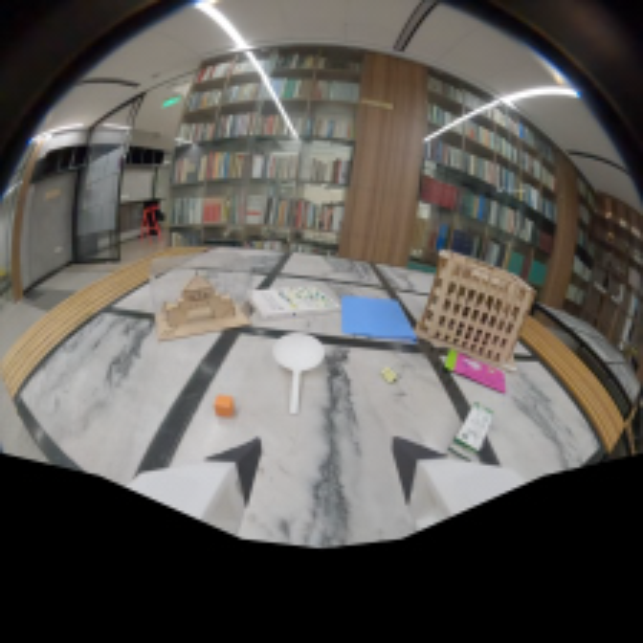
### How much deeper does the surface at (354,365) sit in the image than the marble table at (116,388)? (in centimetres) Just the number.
21.8

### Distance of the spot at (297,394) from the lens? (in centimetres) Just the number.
46.6

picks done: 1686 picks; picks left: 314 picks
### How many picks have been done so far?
1686 picks

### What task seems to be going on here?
A gripper seems to be getting ready to pick up one of the things laid out on the tabletop.

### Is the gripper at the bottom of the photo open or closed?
The gripper is open, with its two jaws apart.

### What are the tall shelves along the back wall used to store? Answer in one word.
Books

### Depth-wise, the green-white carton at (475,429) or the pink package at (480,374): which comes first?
green-white carton

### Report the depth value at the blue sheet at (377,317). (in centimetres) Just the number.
85.3

